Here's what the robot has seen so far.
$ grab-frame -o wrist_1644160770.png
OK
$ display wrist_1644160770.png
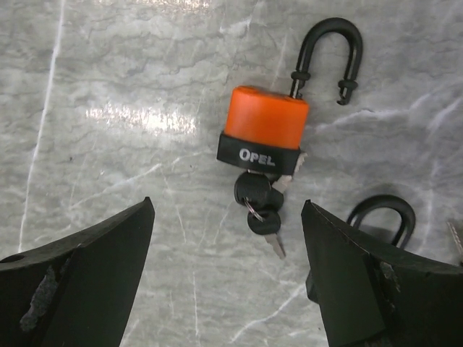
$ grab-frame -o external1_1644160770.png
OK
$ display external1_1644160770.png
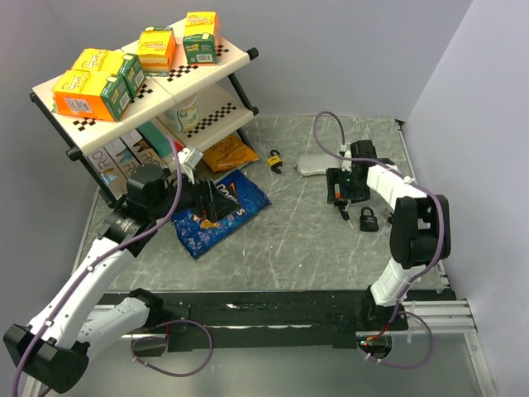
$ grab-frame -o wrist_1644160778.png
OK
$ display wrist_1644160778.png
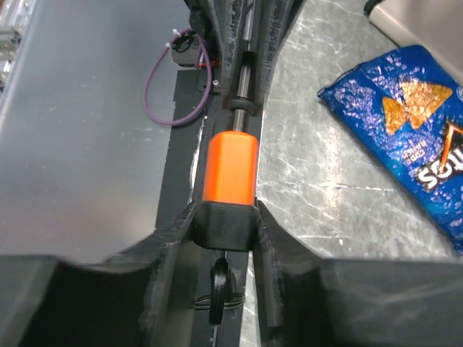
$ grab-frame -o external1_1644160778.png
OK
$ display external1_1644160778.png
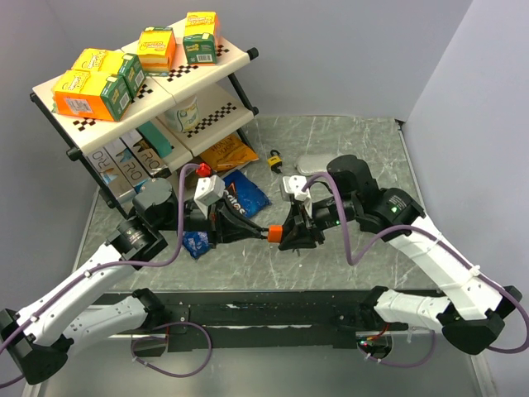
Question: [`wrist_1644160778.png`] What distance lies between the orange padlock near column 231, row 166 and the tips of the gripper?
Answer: 5.3 centimetres

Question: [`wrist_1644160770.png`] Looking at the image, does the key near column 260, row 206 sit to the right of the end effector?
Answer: yes

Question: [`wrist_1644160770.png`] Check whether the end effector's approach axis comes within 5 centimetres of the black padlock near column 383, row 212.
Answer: no

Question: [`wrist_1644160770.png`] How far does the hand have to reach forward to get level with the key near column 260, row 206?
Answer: 1.9 centimetres

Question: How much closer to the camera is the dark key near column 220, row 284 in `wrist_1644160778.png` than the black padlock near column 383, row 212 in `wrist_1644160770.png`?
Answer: 8.6 centimetres

